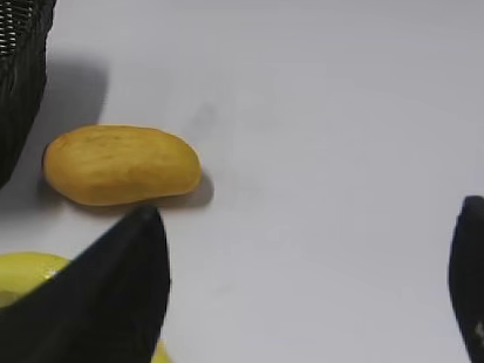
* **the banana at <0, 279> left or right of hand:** left
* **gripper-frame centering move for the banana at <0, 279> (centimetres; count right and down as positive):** (-18.8, 15.7)
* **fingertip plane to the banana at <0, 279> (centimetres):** 18.9
